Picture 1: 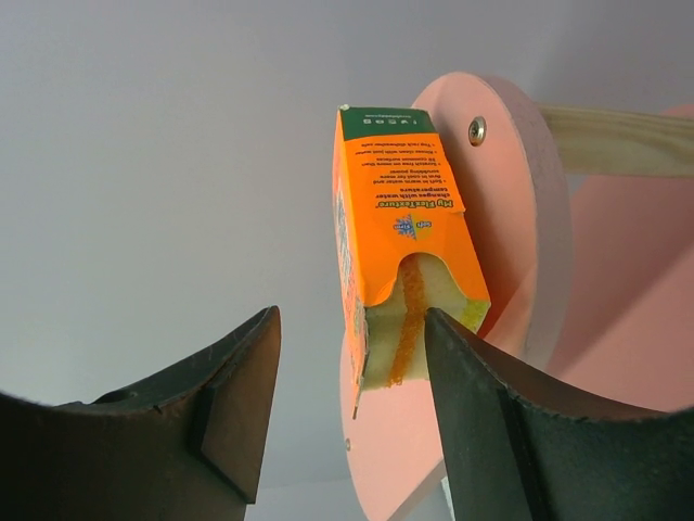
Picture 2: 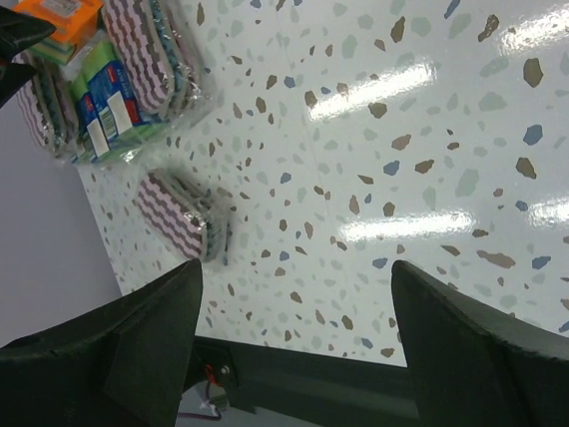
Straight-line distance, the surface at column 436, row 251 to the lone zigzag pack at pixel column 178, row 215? 33 cm
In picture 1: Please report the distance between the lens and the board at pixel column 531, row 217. 15 cm
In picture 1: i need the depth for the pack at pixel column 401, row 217 17 cm
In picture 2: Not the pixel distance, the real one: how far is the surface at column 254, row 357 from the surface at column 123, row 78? 44 cm
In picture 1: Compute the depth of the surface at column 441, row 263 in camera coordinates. 16 cm
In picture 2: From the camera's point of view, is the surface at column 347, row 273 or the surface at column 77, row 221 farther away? The surface at column 77, row 221
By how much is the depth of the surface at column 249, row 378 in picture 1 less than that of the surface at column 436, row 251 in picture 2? 26 cm
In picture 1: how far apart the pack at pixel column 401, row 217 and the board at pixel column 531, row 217 5 cm
